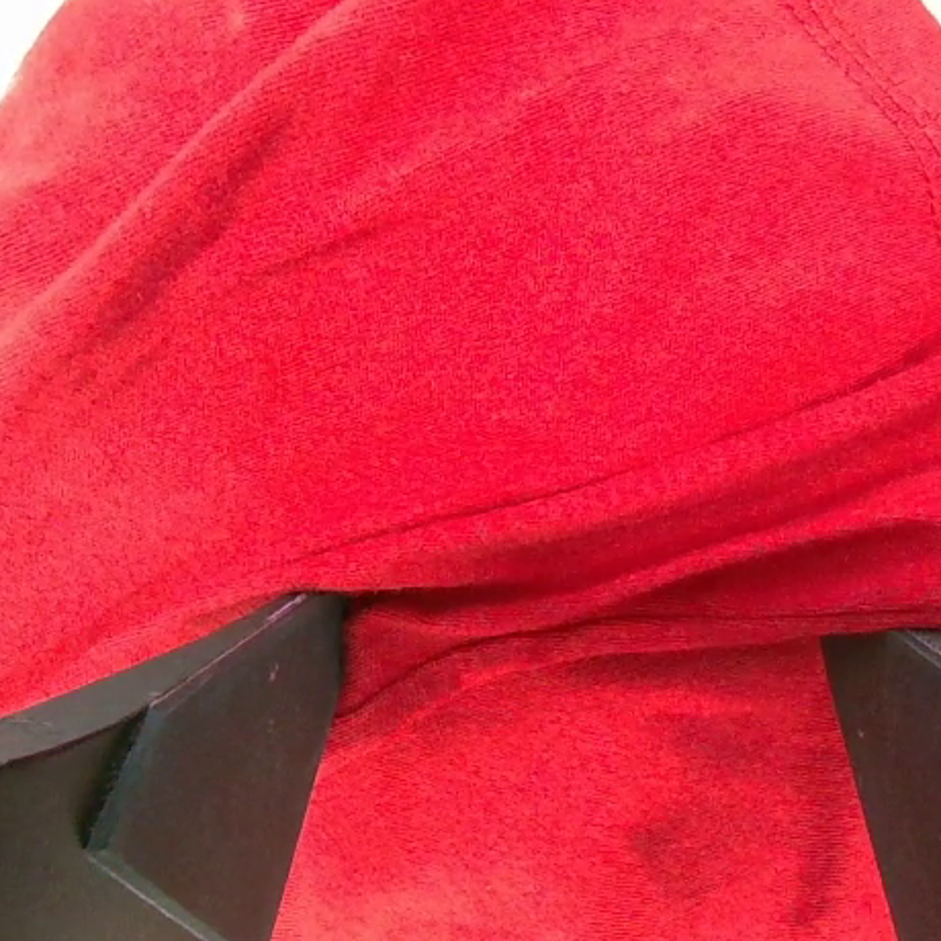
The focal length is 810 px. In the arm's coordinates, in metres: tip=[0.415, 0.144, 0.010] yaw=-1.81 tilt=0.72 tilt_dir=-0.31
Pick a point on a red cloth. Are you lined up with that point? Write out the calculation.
Red cloth: at (657, 344)
Where the gripper would land if it went straight down: (580, 598)
Error right in the picture ≈ 0.013 m
Error up in the picture ≈ 0.045 m
Picture right, in the arm's axes = (cos(yaw), sin(yaw)) = (cos(-1.81), sin(-1.81)) = (-0.237, -0.972)
Picture up, in the arm's axes = (-sin(yaw), cos(yaw)) = (0.972, -0.237)
Move = error right × picture right + error up × picture up = 0.013 × (-0.237, -0.972) + 0.045 × (0.972, -0.237) = (0.041, -0.023) m
Target = tip + move = (0.415, 0.144) + (0.041, -0.023) = (0.456, 0.121) m
Distance to move = √(0.041² + (-0.023)²) = 0.047 m
Lined up (within 0.02 m)? 0.047 ≥ 0.02, so no
